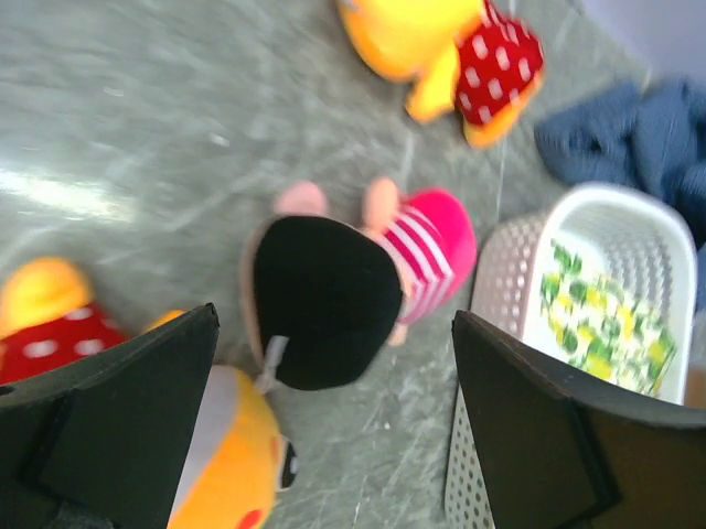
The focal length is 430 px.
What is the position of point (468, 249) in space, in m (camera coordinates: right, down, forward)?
(0.080, -0.012, 0.295)

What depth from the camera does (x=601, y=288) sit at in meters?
0.401

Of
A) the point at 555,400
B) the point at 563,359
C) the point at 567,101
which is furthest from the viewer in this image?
the point at 567,101

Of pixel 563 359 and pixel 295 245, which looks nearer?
pixel 295 245

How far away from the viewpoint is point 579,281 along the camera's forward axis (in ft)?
1.304

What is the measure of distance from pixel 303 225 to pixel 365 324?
64mm

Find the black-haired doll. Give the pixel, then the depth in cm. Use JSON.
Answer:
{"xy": [331, 287], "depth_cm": 22.3}

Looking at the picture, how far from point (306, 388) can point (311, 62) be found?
226mm

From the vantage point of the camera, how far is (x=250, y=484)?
0.222 metres

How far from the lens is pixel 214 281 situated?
285 mm

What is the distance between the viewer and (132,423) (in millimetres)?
94

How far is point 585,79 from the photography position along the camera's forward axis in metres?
0.457

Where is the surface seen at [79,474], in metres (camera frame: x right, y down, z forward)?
(-0.048, 0.037, 0.076)

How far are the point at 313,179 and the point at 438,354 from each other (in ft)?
0.613

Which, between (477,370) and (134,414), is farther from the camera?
(477,370)

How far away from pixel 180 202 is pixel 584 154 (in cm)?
35.6

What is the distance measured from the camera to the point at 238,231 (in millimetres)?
291

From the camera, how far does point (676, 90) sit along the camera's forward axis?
507mm
